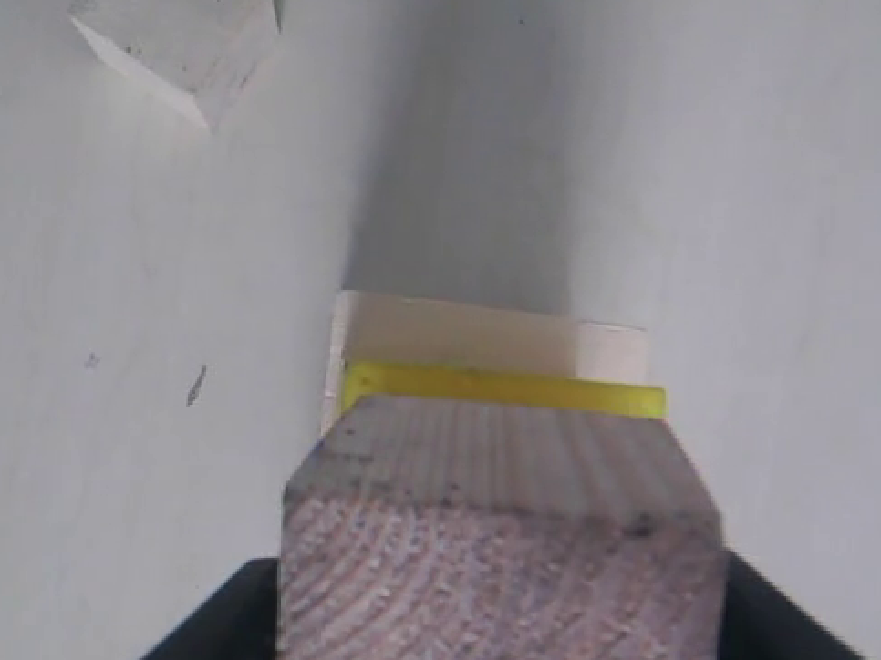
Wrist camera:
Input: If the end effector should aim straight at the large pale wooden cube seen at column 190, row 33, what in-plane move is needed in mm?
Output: left 81 mm, up 73 mm
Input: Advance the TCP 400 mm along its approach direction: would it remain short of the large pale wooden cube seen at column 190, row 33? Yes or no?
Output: no
